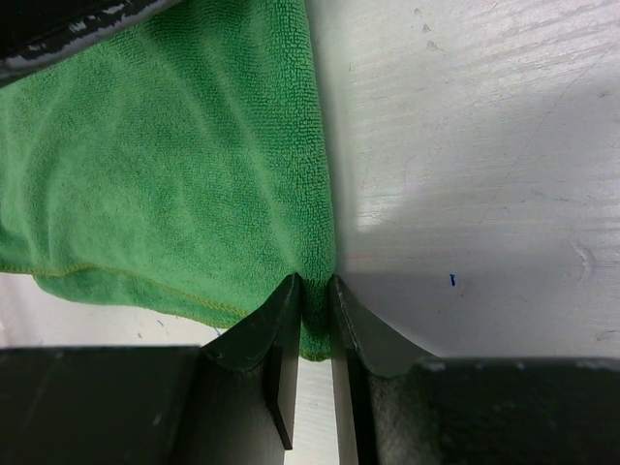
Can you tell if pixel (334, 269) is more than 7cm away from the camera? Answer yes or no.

yes

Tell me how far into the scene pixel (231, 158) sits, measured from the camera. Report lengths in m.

about 0.147m

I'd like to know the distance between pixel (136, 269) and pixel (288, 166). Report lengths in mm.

about 121mm

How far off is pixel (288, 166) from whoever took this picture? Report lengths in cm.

about 13.3cm

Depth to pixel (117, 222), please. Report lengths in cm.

about 19.5cm

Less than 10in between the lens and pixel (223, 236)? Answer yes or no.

yes

